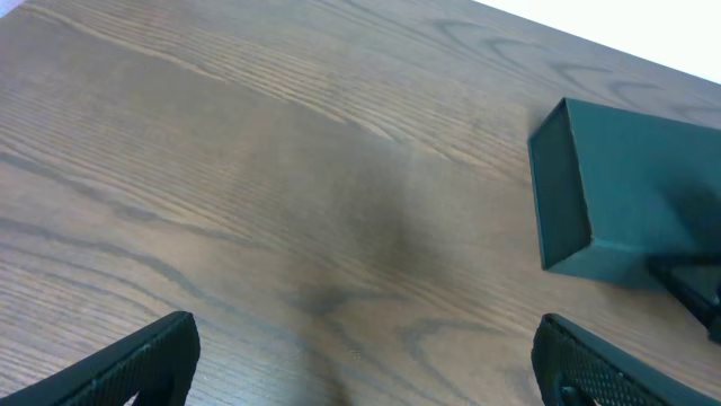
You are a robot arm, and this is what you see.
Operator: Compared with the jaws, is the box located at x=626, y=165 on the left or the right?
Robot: right
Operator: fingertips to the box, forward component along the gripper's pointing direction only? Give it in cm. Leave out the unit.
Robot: 27.7
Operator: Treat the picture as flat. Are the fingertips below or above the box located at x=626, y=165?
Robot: below
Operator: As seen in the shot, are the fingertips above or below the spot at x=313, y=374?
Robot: above
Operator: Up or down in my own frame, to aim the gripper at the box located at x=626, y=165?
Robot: down
